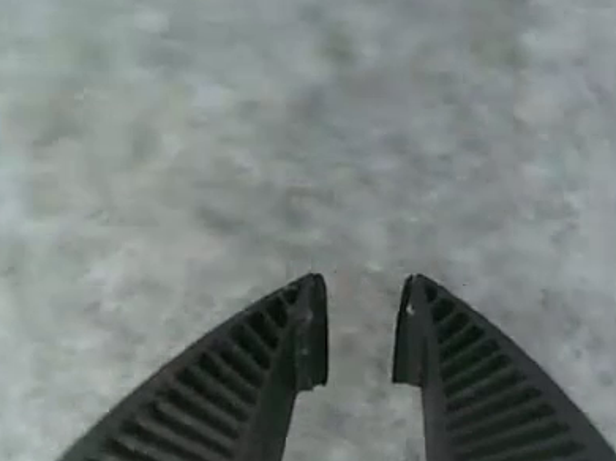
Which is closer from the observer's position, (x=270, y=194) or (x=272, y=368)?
(x=272, y=368)

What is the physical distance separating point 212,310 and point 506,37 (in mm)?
70

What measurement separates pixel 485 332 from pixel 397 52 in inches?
1.93

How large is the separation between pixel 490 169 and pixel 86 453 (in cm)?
7.8

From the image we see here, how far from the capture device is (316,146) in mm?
124

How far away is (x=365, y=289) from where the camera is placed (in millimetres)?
129

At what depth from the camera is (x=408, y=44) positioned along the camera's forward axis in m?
0.12

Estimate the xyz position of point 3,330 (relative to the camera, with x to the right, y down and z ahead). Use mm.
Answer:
(-53, 17, 133)

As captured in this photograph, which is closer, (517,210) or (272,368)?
(272,368)

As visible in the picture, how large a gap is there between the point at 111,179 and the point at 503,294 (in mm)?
72

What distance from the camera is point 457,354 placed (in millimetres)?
107

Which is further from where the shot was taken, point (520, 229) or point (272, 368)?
point (520, 229)

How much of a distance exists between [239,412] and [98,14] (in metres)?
0.07

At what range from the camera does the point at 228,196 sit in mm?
126

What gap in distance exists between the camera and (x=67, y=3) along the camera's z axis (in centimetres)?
12.1

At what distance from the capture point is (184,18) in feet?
0.40

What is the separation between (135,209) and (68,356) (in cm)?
2.9

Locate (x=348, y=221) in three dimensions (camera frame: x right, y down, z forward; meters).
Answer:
(0.007, -0.002, 0.127)

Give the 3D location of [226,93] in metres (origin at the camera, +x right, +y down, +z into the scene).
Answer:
(-0.014, -0.023, 0.123)

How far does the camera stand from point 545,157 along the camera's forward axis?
12.4 centimetres

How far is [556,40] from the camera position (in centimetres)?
12.0
